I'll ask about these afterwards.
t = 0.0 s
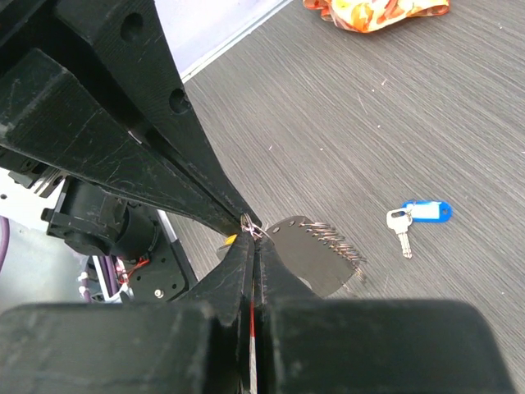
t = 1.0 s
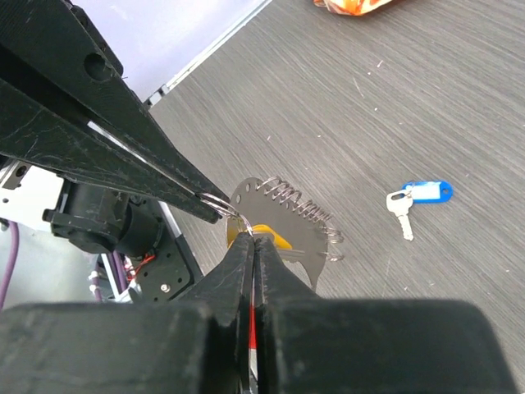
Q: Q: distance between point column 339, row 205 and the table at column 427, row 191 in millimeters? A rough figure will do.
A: 90 millimeters
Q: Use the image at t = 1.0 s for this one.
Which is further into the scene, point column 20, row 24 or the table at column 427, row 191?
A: the table at column 427, row 191
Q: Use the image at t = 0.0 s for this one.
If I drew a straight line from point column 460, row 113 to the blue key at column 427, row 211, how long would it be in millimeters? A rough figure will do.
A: 127 millimeters
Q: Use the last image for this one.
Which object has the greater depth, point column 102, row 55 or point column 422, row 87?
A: point column 422, row 87
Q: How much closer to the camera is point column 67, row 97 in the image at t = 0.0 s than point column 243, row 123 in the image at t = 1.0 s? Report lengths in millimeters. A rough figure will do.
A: 417 millimeters
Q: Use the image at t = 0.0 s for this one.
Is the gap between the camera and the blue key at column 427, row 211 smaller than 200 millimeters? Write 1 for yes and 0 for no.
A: 0
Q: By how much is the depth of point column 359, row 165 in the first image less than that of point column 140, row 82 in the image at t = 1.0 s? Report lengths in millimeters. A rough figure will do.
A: 232 millimeters
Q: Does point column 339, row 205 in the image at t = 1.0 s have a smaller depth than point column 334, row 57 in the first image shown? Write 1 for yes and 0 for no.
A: 1
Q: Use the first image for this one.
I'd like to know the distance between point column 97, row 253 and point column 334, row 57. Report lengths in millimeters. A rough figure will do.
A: 398 millimeters
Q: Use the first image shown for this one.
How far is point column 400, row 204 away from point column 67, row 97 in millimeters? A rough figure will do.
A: 356 millimeters
